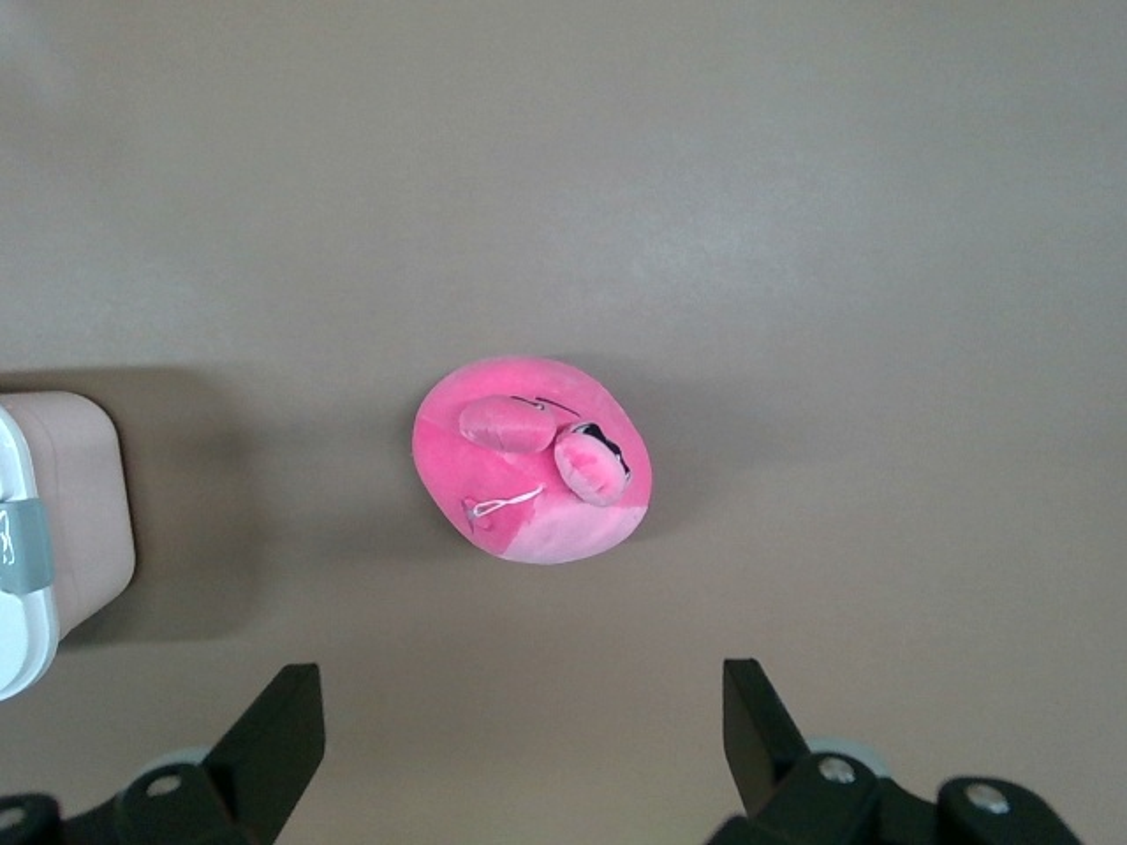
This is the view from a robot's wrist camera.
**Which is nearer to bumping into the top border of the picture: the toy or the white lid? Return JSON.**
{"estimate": "the toy"}

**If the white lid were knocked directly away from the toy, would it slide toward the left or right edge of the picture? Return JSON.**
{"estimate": "left"}

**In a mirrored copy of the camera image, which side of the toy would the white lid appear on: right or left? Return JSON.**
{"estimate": "right"}

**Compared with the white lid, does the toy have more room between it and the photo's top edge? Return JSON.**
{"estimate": "no"}

